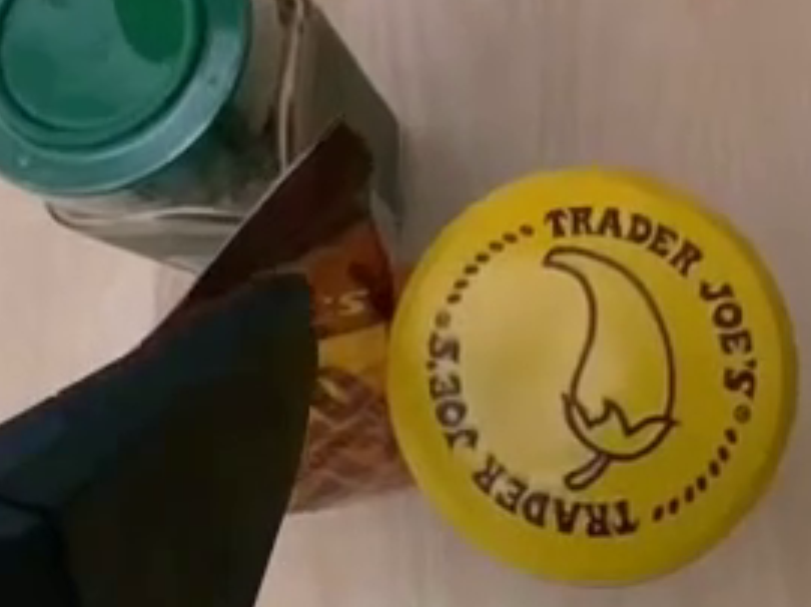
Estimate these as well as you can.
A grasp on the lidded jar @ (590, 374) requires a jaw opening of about 47 millimetres.
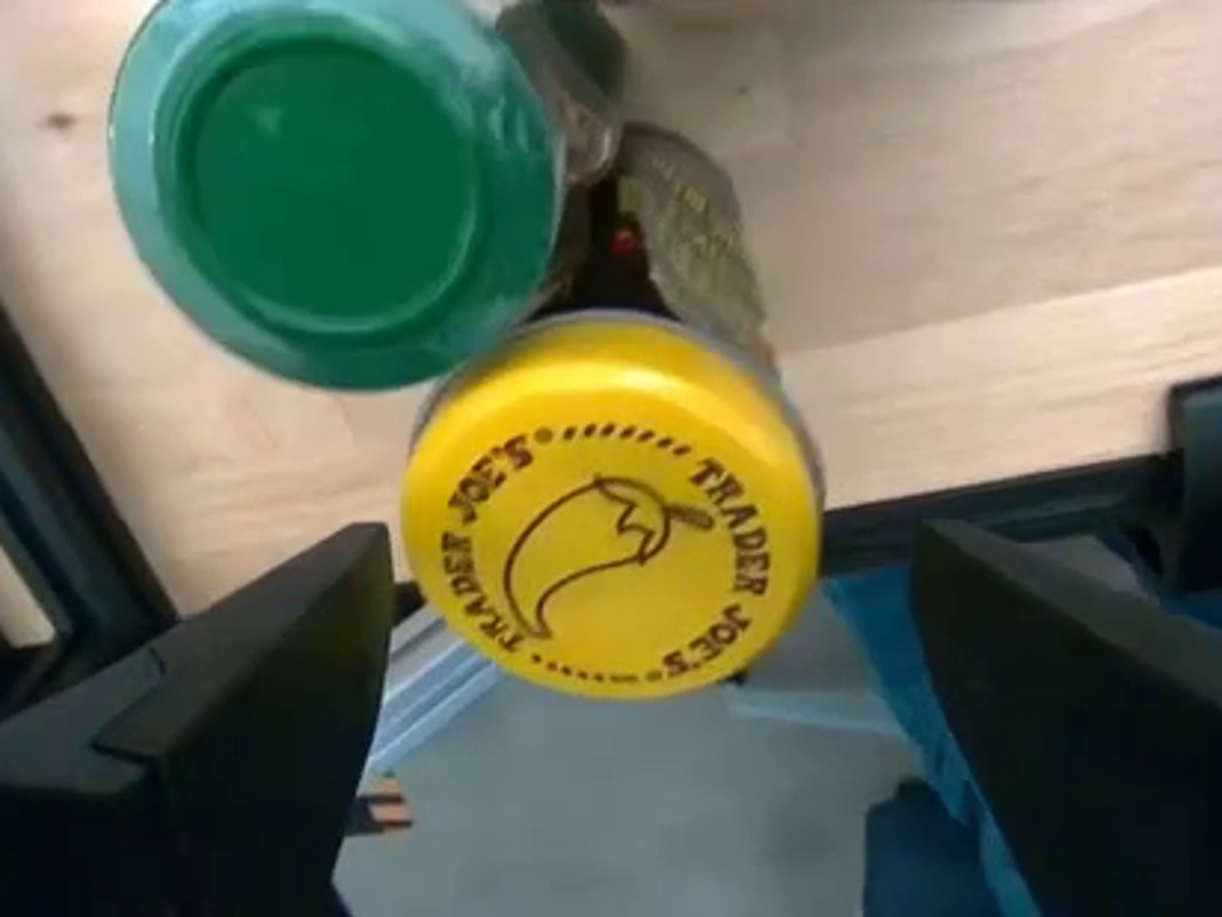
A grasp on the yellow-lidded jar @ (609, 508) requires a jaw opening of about 46 millimetres.
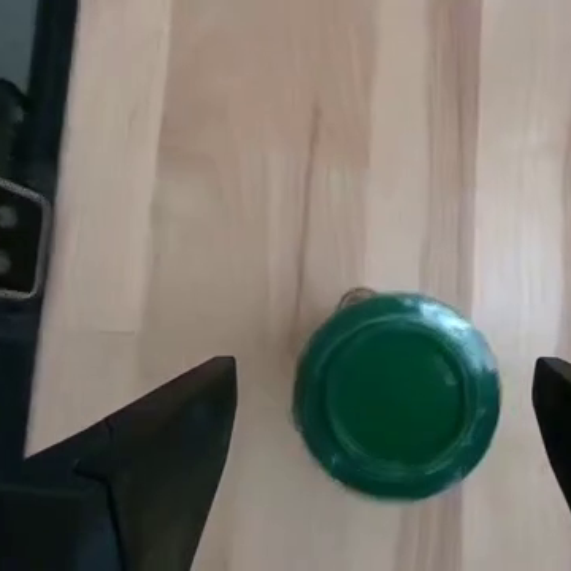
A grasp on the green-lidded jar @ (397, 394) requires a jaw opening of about 44 millimetres.
